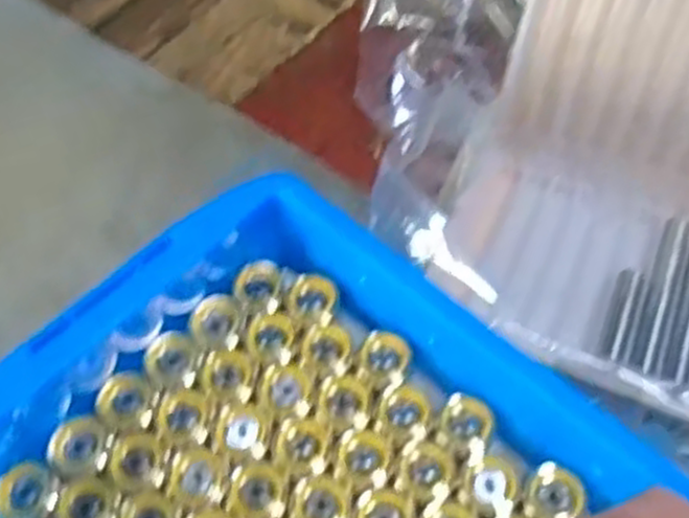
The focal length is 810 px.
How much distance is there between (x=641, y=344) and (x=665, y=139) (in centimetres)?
13.9

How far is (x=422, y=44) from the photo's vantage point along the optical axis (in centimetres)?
56.3

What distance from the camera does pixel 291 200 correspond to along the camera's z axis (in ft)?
1.492

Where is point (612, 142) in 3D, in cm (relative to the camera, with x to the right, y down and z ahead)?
(18.1, -7.9, 54.8)

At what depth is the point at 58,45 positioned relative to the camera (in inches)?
25.20

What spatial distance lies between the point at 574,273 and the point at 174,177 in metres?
0.286

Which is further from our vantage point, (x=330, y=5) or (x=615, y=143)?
(x=330, y=5)

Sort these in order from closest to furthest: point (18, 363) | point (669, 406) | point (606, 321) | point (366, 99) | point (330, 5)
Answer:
point (18, 363), point (669, 406), point (606, 321), point (366, 99), point (330, 5)

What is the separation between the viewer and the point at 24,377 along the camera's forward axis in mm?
407

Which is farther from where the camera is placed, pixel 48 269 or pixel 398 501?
pixel 48 269

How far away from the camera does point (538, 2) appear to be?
509 millimetres

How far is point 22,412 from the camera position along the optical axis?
0.428 meters

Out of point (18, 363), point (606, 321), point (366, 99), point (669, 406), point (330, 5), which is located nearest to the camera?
point (18, 363)

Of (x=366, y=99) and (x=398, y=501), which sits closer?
(x=398, y=501)

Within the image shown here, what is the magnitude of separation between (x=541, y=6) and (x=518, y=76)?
4.8cm

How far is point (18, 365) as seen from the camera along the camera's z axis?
1.320 feet

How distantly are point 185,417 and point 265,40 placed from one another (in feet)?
1.227

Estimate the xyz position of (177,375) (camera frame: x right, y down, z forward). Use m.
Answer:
(-0.093, 0.064, 0.448)

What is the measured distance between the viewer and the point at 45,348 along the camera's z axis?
0.408 meters

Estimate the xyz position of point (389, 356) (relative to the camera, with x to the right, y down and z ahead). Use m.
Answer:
(0.025, 0.053, 0.448)

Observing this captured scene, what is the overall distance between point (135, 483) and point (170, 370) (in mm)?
64

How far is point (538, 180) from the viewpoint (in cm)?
56.9

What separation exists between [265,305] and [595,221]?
0.778 ft
